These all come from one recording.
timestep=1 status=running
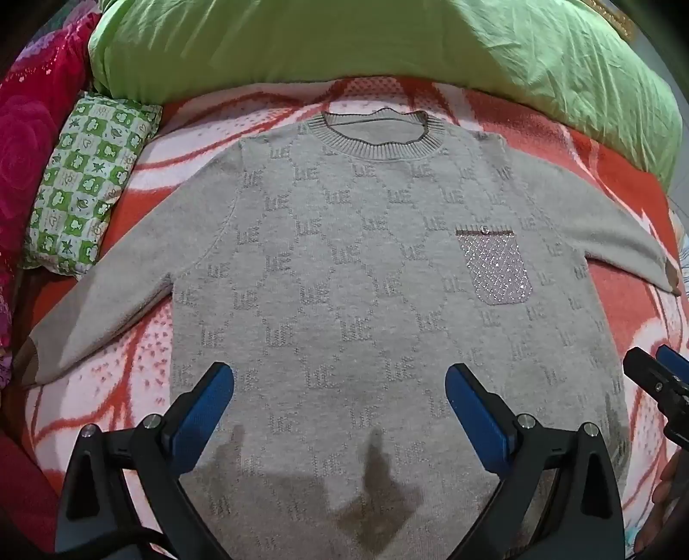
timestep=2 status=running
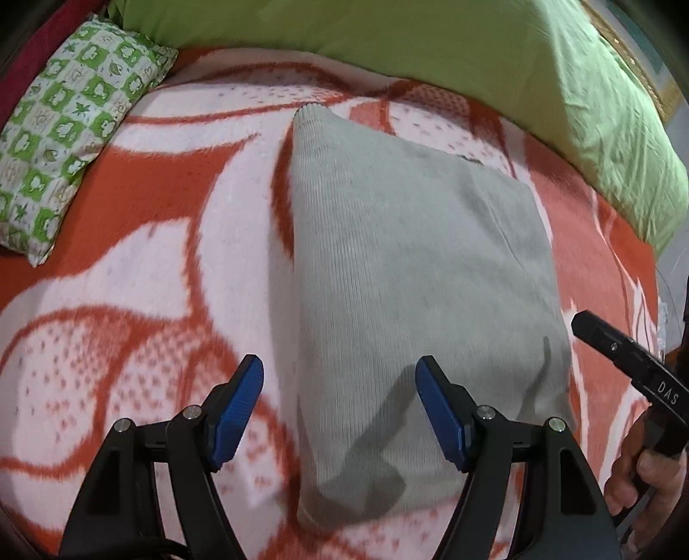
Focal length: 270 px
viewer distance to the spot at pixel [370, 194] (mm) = 176
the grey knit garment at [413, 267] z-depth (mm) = 156
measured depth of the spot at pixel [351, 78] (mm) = 276
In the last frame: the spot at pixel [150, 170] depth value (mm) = 202
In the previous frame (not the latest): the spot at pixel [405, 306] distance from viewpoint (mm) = 230
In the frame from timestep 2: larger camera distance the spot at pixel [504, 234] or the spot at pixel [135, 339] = spot at pixel [504, 234]
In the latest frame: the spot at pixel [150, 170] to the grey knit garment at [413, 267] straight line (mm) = 267
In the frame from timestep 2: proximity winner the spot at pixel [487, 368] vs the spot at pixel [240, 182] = spot at pixel [487, 368]
